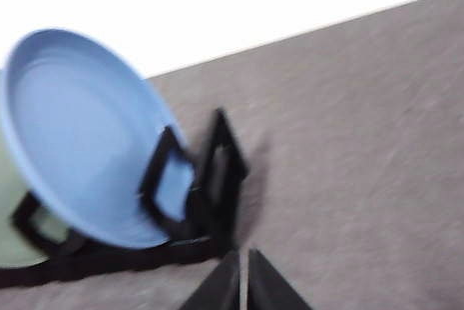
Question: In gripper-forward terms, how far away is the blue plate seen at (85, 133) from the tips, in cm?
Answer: 26.2

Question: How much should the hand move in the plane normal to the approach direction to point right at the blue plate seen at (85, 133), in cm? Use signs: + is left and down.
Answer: 13.4, 4.8

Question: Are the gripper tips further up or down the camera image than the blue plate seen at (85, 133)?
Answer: down

